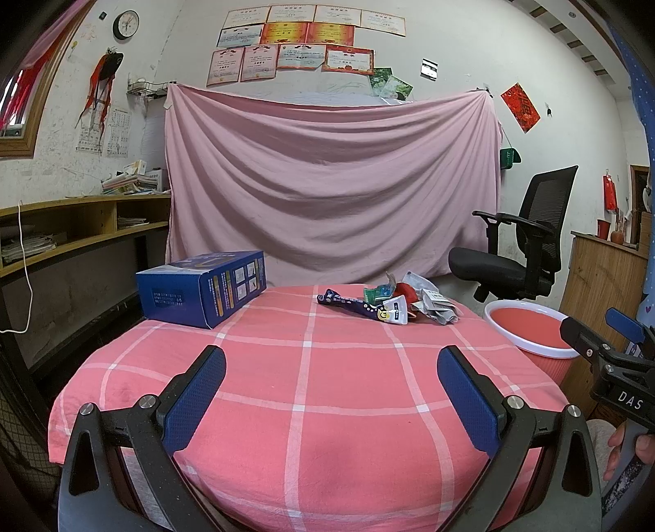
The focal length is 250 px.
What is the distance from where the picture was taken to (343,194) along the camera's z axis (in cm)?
114.9

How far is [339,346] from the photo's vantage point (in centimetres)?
28.6

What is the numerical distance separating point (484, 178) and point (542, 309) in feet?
3.271

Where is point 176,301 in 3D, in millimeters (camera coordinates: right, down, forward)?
(-206, 35, 293)

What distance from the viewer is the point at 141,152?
1.029 meters

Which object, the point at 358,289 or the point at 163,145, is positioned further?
the point at 163,145

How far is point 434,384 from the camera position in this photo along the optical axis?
8.48 inches

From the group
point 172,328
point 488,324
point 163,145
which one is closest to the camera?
point 172,328

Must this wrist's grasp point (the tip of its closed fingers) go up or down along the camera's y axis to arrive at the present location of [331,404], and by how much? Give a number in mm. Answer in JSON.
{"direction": "down", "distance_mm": 75}

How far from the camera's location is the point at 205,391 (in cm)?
8.4

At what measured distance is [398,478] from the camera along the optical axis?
0.120 metres

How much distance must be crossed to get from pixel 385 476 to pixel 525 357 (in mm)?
269

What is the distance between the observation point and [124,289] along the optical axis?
41.43 inches

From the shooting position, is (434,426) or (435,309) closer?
(434,426)

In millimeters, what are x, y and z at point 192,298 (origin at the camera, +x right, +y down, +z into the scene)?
(-173, 29, 286)

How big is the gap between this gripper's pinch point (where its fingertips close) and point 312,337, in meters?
0.179

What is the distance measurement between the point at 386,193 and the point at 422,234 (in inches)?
10.99

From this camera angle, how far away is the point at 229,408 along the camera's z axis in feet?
0.581

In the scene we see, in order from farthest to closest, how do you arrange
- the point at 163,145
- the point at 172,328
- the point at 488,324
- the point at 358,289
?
1. the point at 163,145
2. the point at 358,289
3. the point at 488,324
4. the point at 172,328

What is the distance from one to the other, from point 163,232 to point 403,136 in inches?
55.11

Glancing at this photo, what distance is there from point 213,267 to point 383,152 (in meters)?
1.112

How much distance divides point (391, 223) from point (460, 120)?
774 mm

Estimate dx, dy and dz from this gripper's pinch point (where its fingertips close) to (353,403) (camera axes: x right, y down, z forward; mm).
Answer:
(21, 75, 66)

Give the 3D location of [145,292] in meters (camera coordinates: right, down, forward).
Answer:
(-0.274, 0.025, 0.304)

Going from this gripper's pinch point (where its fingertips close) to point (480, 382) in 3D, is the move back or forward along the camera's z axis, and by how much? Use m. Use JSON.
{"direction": "back", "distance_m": 0.057}

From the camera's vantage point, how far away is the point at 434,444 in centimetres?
14.5

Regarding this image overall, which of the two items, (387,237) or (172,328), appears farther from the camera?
(387,237)
